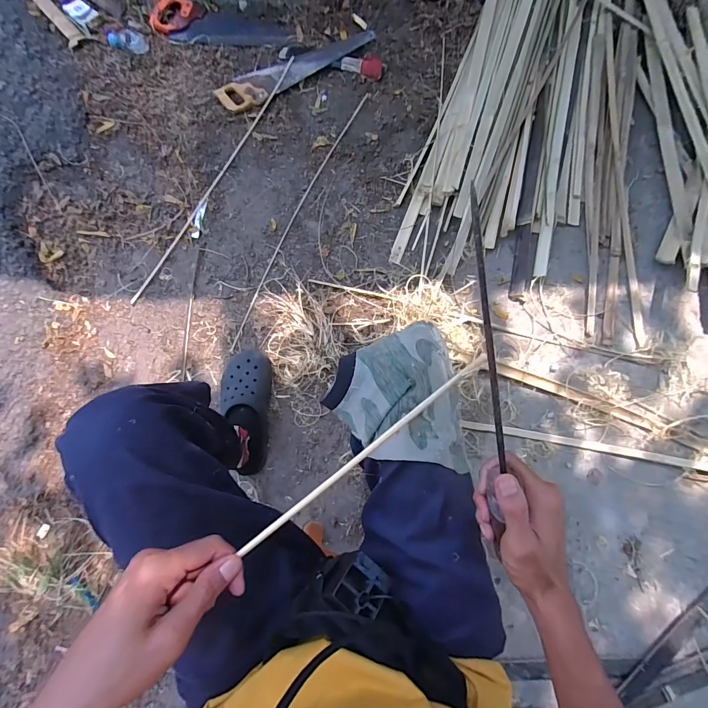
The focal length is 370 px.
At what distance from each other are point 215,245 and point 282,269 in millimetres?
213

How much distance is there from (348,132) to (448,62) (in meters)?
0.38

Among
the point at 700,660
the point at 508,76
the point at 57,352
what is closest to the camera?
the point at 700,660

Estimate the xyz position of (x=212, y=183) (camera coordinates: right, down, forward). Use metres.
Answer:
(-0.420, -0.507, 1.101)

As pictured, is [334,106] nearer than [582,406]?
No

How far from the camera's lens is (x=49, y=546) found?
2.717 ft

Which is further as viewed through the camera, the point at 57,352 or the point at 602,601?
the point at 57,352

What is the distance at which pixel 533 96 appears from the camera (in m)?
1.07

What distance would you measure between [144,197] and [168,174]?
0.10 meters

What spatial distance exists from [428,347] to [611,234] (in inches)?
35.10

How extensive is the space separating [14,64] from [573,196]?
1.70m

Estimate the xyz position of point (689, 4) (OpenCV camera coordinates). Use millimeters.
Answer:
(1077, -1123, 1189)

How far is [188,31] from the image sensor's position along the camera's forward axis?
47.65 inches

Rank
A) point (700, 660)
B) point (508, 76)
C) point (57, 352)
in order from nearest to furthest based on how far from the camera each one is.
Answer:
1. point (700, 660)
2. point (57, 352)
3. point (508, 76)

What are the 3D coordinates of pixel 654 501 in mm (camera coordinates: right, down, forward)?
(664, 325, 818)

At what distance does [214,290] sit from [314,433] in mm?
476

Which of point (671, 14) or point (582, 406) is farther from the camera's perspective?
point (671, 14)

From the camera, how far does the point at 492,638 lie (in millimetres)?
452

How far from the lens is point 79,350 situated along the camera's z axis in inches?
37.75

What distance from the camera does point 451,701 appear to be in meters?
0.41

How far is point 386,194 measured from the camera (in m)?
1.08

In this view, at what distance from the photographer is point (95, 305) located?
99.4 cm

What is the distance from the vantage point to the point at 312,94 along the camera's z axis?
1.17 m
